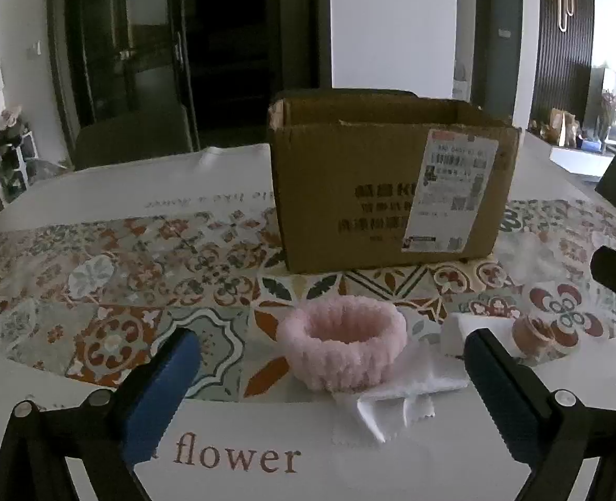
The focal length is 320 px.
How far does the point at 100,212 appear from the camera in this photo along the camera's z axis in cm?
48.9

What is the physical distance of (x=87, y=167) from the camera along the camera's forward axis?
0.718 m

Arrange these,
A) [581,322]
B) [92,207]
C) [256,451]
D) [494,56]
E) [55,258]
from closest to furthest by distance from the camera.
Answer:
1. [256,451]
2. [581,322]
3. [55,258]
4. [92,207]
5. [494,56]

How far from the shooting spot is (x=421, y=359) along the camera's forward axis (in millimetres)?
236

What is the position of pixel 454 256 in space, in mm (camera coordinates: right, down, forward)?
(159, 7, 322)

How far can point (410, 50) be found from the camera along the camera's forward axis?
121.5 centimetres

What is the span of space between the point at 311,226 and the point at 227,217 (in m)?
0.187

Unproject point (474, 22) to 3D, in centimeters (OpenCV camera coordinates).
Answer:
(177.0, -249.0, 250.0)

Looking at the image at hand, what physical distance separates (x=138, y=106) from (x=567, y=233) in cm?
190.2

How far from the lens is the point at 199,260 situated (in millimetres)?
361

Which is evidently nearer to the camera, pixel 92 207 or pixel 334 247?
pixel 334 247

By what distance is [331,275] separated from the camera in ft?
1.078

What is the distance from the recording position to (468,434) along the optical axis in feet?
0.584

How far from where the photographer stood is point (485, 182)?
268 millimetres

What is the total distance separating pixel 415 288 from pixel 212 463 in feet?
0.784

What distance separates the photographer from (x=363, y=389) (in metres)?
0.210

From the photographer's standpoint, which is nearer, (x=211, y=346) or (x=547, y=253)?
(x=211, y=346)

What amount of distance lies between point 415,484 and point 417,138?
259 mm

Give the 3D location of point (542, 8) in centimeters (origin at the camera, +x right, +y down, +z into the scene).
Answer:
(177.6, -188.3, 143.2)

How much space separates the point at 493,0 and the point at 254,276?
12.079 feet

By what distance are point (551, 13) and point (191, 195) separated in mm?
2877

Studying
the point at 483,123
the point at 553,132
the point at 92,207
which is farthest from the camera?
the point at 553,132

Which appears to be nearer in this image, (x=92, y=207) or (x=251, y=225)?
(x=251, y=225)
